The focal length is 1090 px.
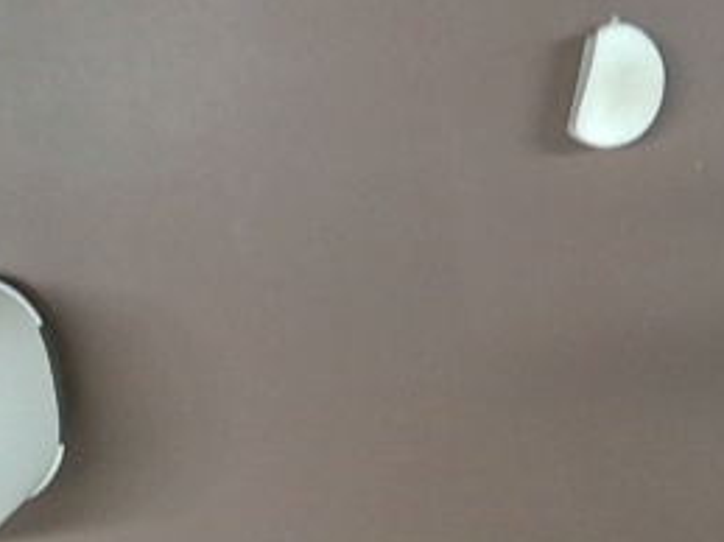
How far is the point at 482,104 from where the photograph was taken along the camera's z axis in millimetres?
594

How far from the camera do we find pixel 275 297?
61.5 cm

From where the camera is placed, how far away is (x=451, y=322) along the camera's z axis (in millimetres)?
611

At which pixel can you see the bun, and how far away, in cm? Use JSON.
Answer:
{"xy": [616, 88], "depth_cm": 56.0}

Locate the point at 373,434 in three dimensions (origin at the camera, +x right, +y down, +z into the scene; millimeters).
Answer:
(7, 94, 623)

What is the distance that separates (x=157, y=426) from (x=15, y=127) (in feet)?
0.614

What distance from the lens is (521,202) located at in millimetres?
600

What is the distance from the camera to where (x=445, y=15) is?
588 mm

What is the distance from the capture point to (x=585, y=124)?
0.564 m

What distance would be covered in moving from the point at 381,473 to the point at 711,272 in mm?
219

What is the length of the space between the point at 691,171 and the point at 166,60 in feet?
0.970

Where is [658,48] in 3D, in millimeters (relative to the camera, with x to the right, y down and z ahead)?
(161, -121, 585)

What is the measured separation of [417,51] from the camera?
0.592 meters

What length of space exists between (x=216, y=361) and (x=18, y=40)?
0.210 meters

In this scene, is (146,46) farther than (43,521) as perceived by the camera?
No

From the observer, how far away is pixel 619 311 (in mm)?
606
